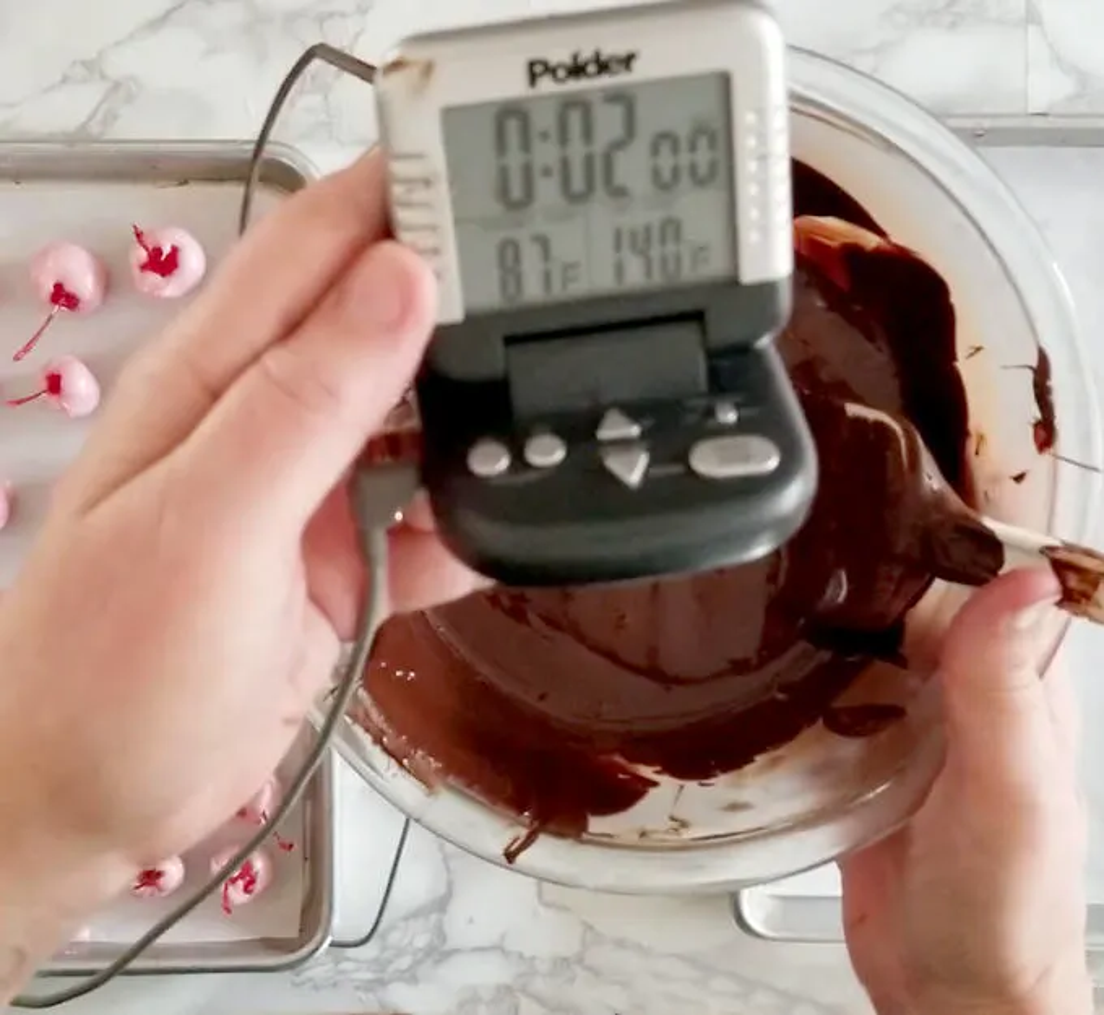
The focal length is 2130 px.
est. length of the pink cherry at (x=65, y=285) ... 3.3 cm
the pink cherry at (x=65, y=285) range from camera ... 55.2 cm
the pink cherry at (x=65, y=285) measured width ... 2.1 cm
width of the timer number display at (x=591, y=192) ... 4.1 cm
